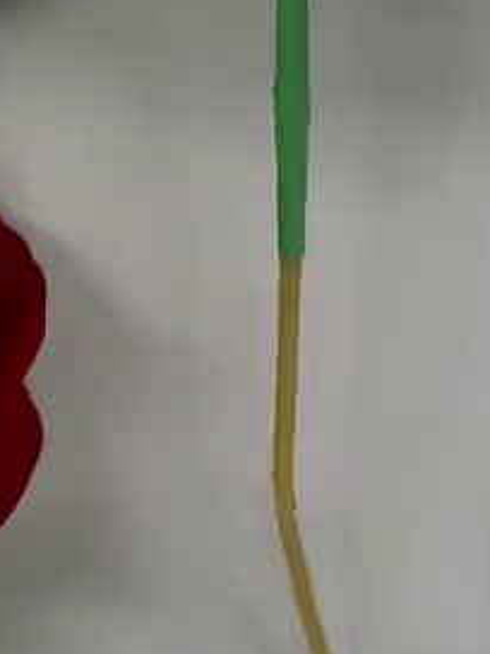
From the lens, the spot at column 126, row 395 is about 18.7 centimeters away.
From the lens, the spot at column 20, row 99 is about 17.1 centimeters away.
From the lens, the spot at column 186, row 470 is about 19.0 centimeters away.
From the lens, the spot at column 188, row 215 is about 17.4 centimeters away.
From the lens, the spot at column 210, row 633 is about 20.0 centimeters away.
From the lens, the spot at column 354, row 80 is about 16.3 centimeters away.
